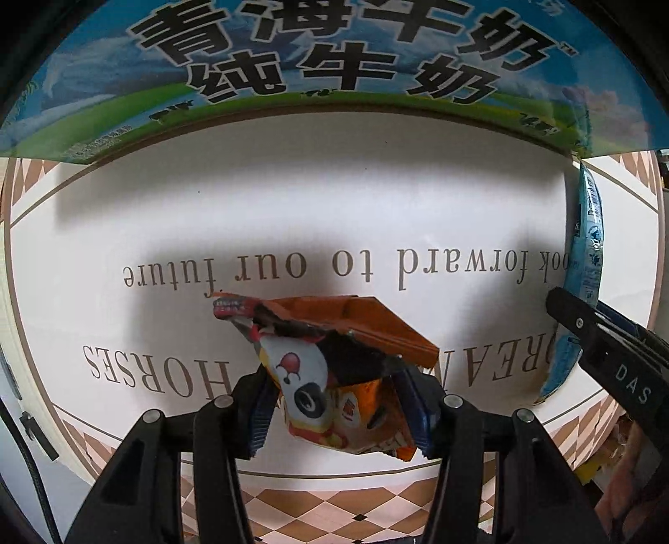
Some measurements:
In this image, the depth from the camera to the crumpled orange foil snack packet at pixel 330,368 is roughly 7.2 cm.
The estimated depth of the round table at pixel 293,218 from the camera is 11.0 cm.
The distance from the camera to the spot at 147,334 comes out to 12.0 cm.
